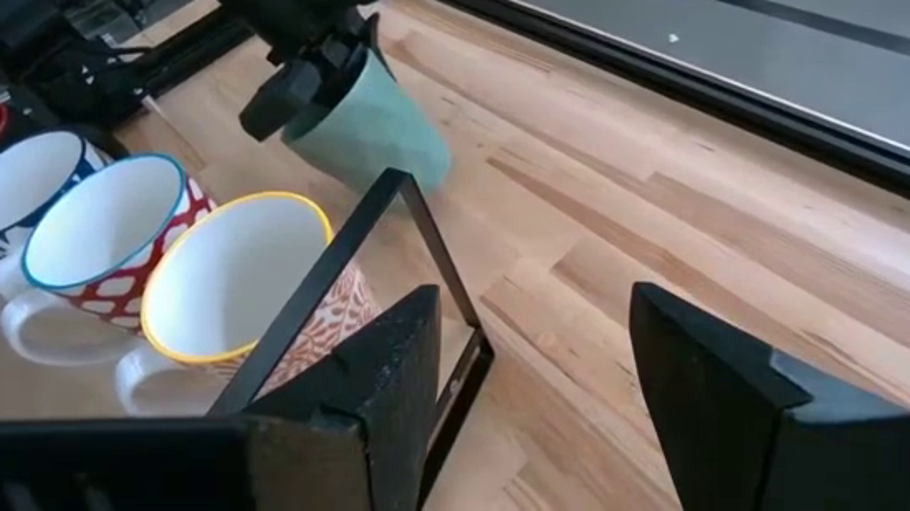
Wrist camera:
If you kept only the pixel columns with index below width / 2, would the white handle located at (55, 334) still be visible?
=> yes
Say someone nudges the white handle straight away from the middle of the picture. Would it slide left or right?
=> left
